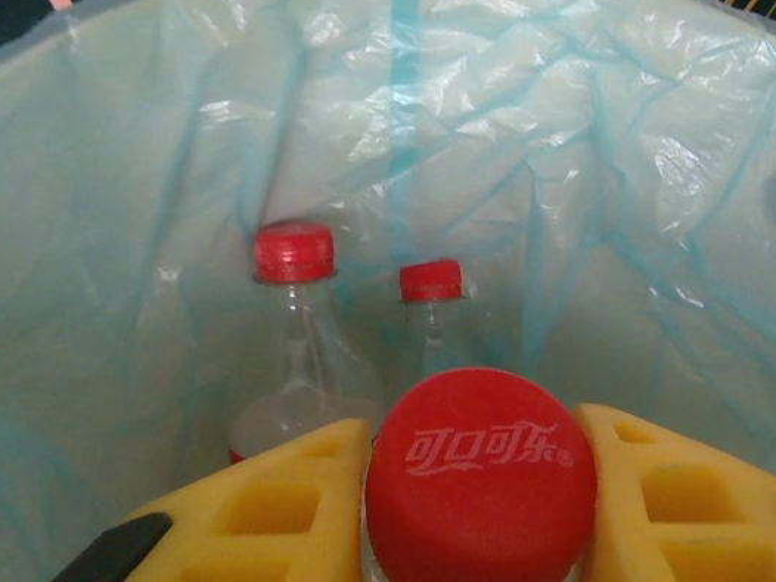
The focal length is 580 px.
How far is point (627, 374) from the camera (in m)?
0.233
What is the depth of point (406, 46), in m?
0.188
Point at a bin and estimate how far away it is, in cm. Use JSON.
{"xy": [682, 211], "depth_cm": 19.4}
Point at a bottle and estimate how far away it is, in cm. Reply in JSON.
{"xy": [481, 485], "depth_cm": 7.1}
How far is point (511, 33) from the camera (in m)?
0.187
